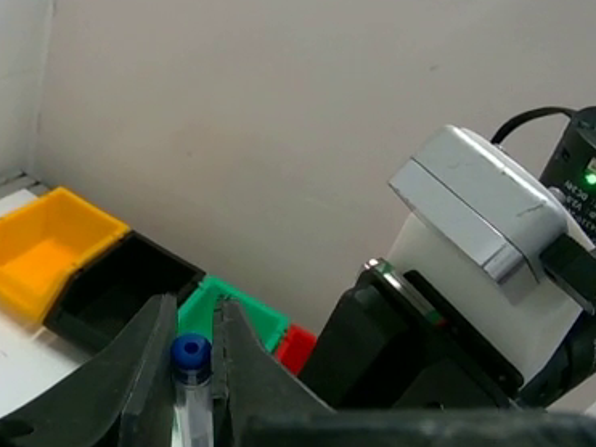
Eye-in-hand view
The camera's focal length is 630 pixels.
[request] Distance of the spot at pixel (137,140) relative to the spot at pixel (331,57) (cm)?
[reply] About 33.2 cm.
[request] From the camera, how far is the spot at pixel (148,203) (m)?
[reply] About 0.986 m.
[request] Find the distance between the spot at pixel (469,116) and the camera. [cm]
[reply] About 78.1 cm.
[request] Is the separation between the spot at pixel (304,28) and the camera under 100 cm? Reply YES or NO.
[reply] YES.
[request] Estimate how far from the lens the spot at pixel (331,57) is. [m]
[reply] About 0.806 m.
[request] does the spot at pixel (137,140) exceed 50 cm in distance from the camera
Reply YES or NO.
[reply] YES.
